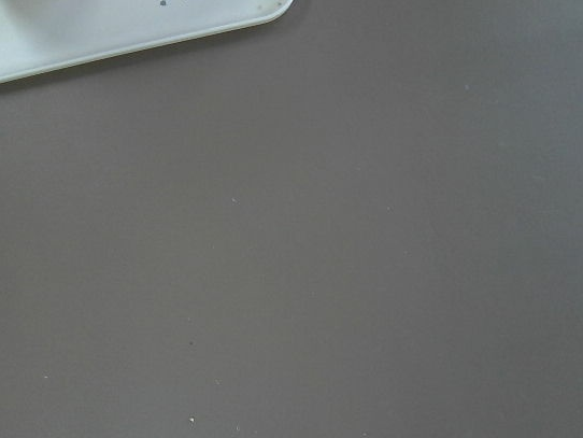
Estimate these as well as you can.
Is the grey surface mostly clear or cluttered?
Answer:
Mostly clear
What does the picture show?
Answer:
A mostly bare grey-brown surface with a few tiny specks, and the rounded corner of a pale tray-like object at the top left.
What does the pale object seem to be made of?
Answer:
It looks like smooth plastic.
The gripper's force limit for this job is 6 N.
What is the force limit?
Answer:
6 N
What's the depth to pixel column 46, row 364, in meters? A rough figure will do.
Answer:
0.41
